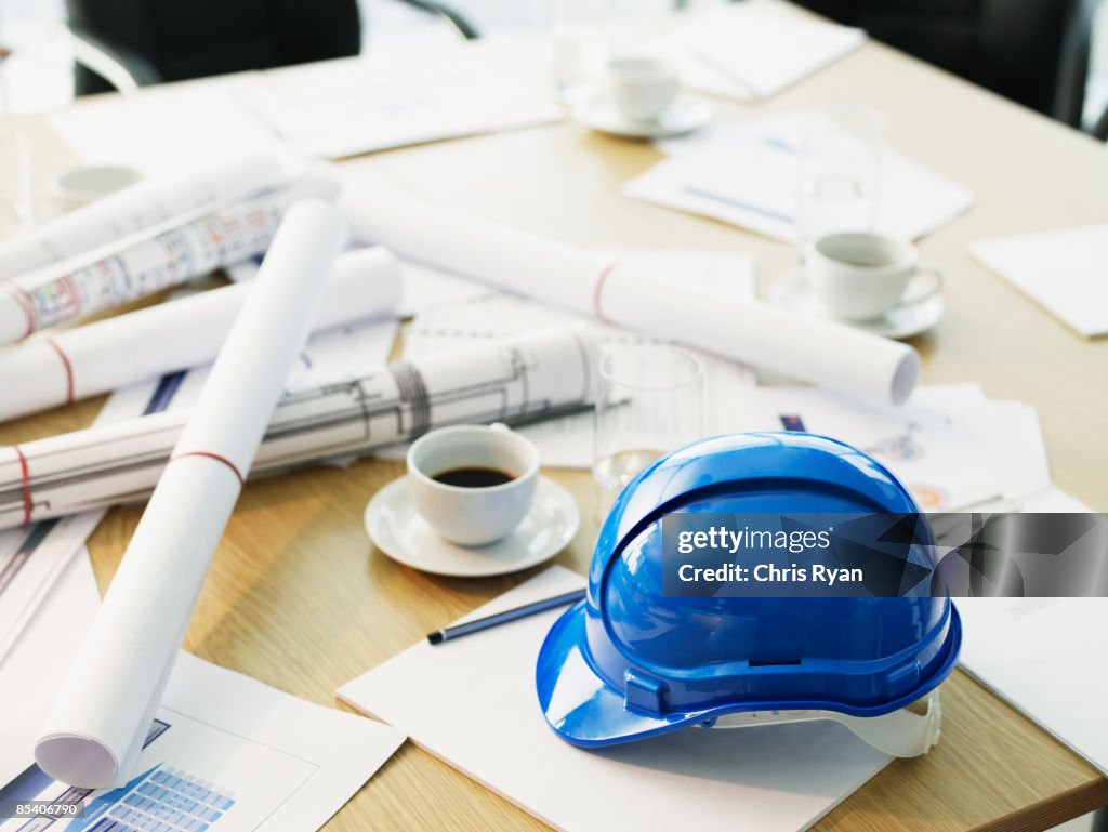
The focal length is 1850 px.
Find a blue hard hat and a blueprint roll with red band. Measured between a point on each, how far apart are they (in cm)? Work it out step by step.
Blue hard hat: pixel (735, 638), depth ≈ 112.1 cm
Blueprint roll with red band: pixel (189, 514), depth ≈ 126.4 cm
Difference in the image plane ≈ 36.4 cm
Depth difference = 126.4 - 112.1 = 14.3 cm
Total distance = sqrt(difference in the image plane^2 + depth difference^2) = sqrt(36.4^2 + 14.3^2) = 39.1 cm
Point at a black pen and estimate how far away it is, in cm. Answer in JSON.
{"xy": [504, 617], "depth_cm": 128.7}
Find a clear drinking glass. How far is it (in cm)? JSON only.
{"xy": [644, 412], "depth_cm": 142.8}
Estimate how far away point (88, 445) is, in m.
1.381
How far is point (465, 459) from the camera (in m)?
1.380
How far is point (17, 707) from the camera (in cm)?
120.8
